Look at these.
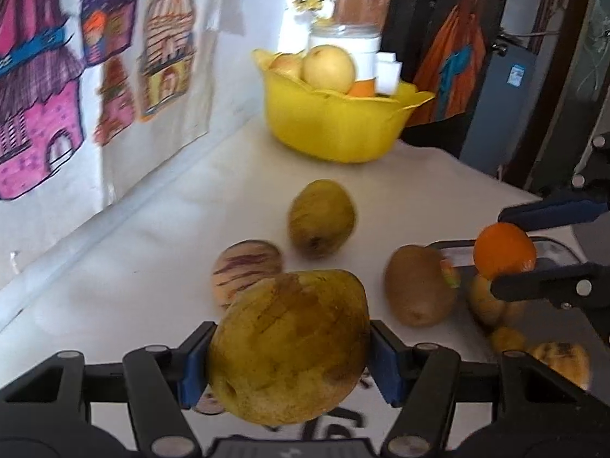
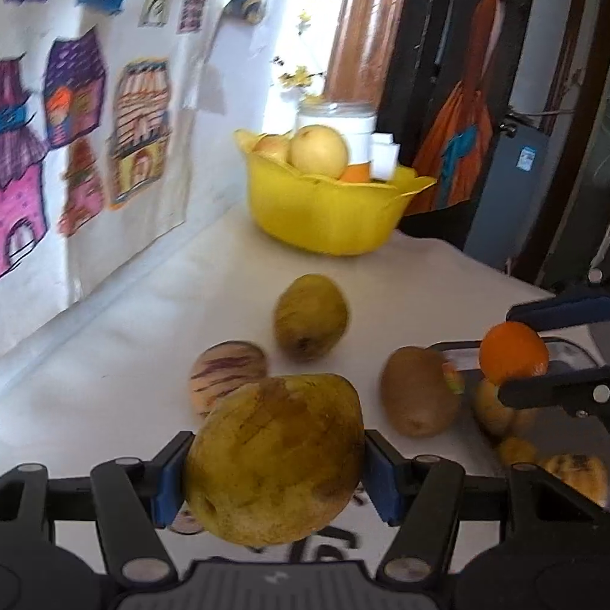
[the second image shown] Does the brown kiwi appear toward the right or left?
right
